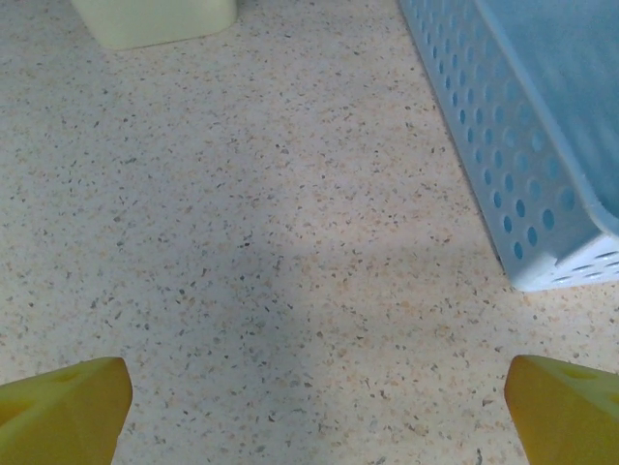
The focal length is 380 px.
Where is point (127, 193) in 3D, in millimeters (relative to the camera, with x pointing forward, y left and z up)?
(234, 114, 27)

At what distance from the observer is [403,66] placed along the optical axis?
0.28 m

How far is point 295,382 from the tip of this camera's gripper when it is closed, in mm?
93

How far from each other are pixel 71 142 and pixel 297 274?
185 millimetres

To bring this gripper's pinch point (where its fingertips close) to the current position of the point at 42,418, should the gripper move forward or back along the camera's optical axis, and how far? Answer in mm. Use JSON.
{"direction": "back", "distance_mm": 27}

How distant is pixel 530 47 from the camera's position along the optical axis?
0.28 m

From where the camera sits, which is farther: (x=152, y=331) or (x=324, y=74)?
(x=324, y=74)

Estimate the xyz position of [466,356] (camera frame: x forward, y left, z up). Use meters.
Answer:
(0.181, -0.075, -0.058)

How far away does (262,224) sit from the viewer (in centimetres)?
22.0

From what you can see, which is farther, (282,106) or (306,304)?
(282,106)

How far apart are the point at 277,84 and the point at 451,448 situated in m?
0.25

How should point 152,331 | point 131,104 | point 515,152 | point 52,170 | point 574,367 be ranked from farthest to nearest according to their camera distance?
point 131,104 → point 52,170 → point 152,331 → point 515,152 → point 574,367

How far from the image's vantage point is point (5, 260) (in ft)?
0.71

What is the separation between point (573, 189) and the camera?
0.430 feet

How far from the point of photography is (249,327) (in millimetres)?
192

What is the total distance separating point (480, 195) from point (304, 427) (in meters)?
0.15

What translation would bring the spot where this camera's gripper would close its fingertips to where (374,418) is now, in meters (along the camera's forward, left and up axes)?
(0.077, -0.028, -0.048)

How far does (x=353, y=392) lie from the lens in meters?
0.18

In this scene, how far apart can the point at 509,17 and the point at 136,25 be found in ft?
0.95

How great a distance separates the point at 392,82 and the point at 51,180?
239 millimetres

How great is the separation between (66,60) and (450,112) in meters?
0.29

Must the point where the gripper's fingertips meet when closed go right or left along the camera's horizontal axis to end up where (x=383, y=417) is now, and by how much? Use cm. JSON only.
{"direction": "right", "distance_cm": 3.2}

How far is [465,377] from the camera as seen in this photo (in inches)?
6.97

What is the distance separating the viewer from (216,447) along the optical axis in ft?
0.55

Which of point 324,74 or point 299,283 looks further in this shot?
point 324,74

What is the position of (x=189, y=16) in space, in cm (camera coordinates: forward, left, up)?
(28.5, 9.3, 16.7)

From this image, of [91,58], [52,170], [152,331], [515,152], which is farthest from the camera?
[91,58]
